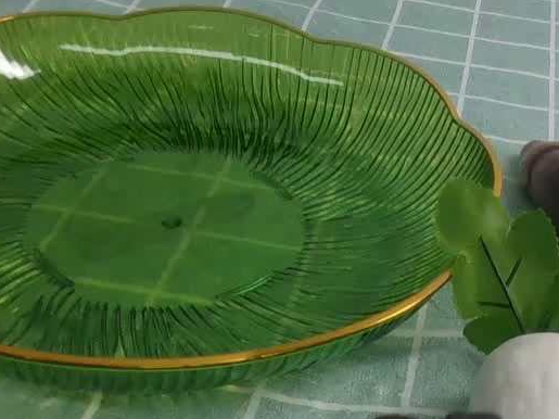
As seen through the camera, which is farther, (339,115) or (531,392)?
(339,115)

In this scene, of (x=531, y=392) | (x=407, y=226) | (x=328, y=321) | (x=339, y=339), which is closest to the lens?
(x=531, y=392)

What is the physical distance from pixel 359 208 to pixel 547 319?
11.3cm

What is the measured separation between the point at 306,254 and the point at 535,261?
9.4 centimetres

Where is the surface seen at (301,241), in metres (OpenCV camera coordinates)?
(0.009, 0.013, 0.389)

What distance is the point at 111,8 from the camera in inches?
22.37

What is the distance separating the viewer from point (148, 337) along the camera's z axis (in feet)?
1.113

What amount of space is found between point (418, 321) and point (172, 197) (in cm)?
12.1

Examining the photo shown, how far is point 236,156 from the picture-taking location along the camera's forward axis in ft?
1.444

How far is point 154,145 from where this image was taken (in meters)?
0.443

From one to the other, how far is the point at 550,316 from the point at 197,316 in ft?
0.401

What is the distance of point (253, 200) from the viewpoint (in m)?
0.413

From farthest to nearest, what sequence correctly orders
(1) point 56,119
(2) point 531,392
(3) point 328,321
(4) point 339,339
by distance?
(1) point 56,119
(3) point 328,321
(4) point 339,339
(2) point 531,392

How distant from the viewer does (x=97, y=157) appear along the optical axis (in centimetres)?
43.0

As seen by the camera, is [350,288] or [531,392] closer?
[531,392]

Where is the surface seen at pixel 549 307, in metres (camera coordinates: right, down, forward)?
(0.089, 0.033, 0.319)

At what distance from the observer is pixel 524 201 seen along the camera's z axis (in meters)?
0.421

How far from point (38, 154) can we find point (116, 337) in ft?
0.388

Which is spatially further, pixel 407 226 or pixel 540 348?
pixel 407 226

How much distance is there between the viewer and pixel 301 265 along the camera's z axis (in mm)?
378

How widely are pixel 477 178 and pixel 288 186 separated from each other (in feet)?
0.284

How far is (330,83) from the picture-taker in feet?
1.471

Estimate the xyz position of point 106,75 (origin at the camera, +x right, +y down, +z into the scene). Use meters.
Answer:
(-0.076, -0.060, 0.455)
